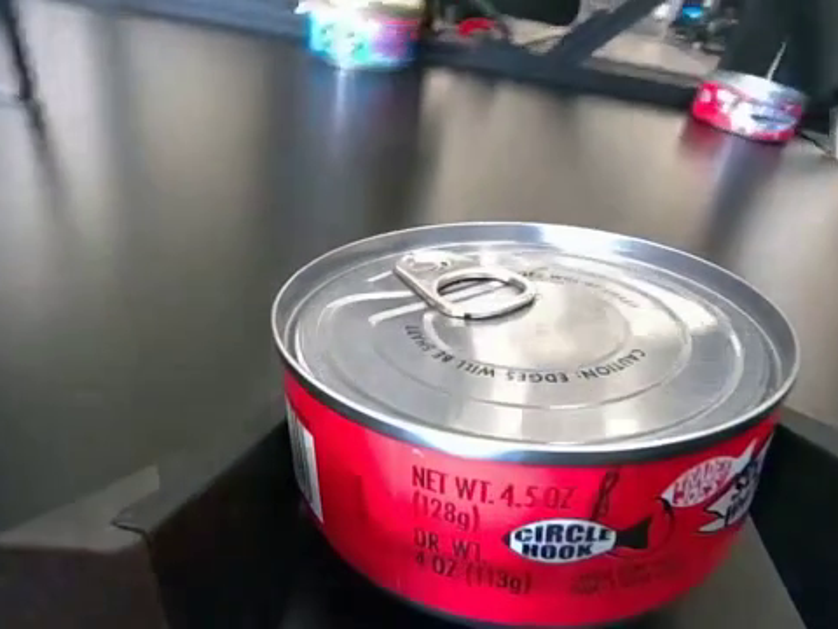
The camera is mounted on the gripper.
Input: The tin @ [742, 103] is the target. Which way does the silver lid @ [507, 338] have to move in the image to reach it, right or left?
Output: right
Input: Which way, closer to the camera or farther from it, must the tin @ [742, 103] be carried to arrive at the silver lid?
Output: closer
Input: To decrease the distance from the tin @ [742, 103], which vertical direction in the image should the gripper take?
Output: up
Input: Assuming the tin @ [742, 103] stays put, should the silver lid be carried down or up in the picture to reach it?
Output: up
